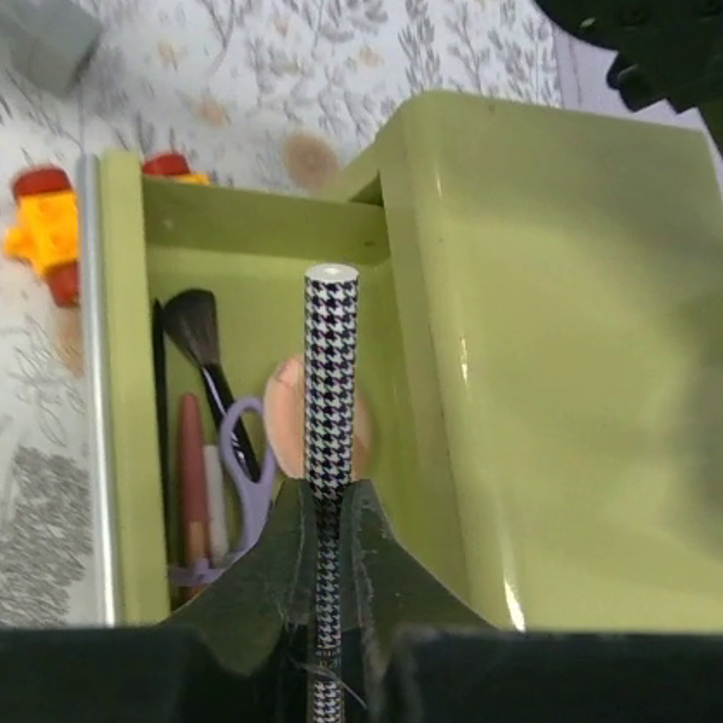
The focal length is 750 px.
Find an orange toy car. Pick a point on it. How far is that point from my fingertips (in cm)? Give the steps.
Where the fingertips would meet: pixel (330, 496), depth ~ 14.9 cm
Orange toy car: pixel (44, 239), depth ~ 33.0 cm
Forward = object depth - fingertip depth = 33.0 - 14.9 = 18.1 cm
Right of the fingertips ~ -12.8 cm
Down from the fingertips ~ -9.1 cm
Total distance = sqrt(forward**2 + right**2 + down**2) = sqrt(18.1**2 + (-12.8)**2 + (-9.1)**2) = 24.0 cm
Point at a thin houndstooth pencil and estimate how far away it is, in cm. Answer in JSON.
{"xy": [329, 279], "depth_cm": 11.3}
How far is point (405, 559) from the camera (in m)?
0.100
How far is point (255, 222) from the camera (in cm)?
30.5
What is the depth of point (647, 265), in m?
0.283
